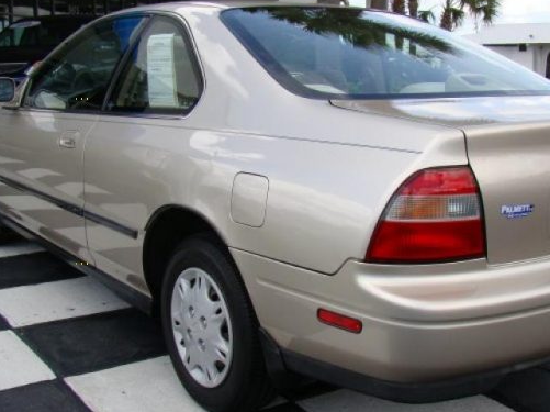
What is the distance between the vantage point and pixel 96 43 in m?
3.64

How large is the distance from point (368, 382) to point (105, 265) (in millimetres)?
1602

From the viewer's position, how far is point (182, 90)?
2.88 metres

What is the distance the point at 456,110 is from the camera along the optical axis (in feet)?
7.53

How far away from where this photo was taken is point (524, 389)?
114 inches

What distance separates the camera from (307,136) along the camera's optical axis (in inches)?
89.1

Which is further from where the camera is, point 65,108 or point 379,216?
point 65,108

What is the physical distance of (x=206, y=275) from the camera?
2.57 metres

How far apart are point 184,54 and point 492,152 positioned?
1384 millimetres

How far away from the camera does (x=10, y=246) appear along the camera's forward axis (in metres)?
4.91

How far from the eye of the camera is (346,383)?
2.13 metres

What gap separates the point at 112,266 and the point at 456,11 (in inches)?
1025

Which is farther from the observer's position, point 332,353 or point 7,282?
point 7,282

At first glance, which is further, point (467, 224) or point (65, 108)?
point (65, 108)

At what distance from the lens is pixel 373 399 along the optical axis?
9.27ft

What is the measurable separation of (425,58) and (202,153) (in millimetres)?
1050

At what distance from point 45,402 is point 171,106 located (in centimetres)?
122

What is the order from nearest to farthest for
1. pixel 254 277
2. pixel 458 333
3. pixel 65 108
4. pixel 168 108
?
pixel 458 333, pixel 254 277, pixel 168 108, pixel 65 108

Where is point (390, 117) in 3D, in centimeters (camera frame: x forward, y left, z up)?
(217, -34, 26)

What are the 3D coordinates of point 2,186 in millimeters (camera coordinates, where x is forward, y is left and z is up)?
(4319, 1584, 115)

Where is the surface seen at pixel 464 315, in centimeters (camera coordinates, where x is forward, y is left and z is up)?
(196, -51, -30)

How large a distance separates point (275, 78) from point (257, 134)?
0.24 meters

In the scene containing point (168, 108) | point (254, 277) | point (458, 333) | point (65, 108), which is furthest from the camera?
point (65, 108)
